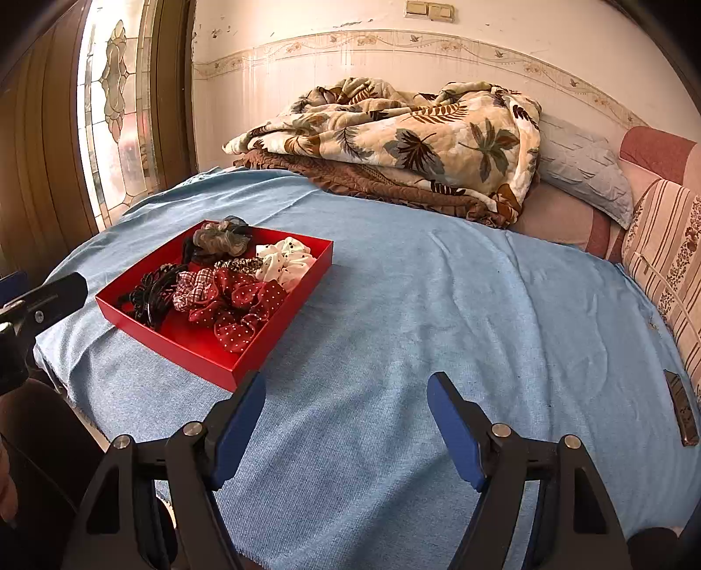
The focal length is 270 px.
### What's the camera depth reading for the tray near column 175, row 347?
~19.3 cm.

### Report the depth value at the spot at pixel column 285, row 279.
~30.2 cm.

### Is the spot at pixel column 478, row 259 more than 20 cm from where the picture was taken?
Yes.

### Based on this photo, what's the distance between the spot at pixel column 376, row 113 and the tray near column 175, row 347?
~70.2 cm.

### I'd like the distance from the camera to the spot at pixel column 259, row 135.
~73.2 cm.

### Which has more distance from the camera: the spot at pixel column 548, row 169 or the spot at pixel column 376, row 113?
The spot at pixel column 376, row 113.

### Check whether the distance from the camera to the spot at pixel column 265, row 423 exceeds 40 cm.
No.

